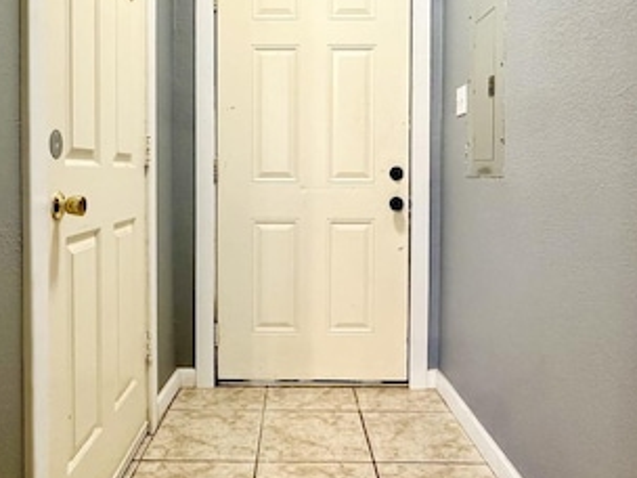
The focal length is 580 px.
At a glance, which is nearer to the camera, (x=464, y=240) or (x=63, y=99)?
(x=63, y=99)

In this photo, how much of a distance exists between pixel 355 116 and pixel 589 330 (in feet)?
4.92

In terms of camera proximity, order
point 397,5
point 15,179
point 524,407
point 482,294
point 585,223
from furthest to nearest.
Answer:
1. point 397,5
2. point 482,294
3. point 524,407
4. point 585,223
5. point 15,179

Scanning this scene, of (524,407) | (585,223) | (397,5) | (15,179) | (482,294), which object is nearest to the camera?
(15,179)

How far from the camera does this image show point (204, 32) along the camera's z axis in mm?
2452

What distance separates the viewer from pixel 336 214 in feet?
8.51

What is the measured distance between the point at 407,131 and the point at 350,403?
3.89ft

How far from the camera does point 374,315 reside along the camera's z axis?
266 centimetres

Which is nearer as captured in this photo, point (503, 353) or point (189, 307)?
point (503, 353)

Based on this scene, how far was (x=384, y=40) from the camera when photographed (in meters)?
2.51

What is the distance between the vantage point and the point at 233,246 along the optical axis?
2595 mm

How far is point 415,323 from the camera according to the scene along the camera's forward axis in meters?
2.66

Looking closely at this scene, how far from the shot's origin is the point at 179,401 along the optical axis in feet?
8.15

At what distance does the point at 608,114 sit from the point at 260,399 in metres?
1.81

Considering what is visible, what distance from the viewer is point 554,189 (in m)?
1.46

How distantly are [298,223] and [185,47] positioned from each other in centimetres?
92

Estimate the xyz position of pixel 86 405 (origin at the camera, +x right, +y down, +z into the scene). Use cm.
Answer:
(-60, 42, 153)

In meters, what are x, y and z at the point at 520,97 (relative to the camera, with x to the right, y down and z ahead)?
(0.57, -0.41, 1.66)

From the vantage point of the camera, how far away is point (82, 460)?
1487 millimetres

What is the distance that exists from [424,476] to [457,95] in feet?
4.53

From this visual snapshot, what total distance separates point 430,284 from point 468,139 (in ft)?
2.47

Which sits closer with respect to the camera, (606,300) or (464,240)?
(606,300)

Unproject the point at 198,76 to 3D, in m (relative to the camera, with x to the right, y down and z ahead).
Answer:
(-0.53, -0.72, 2.47)
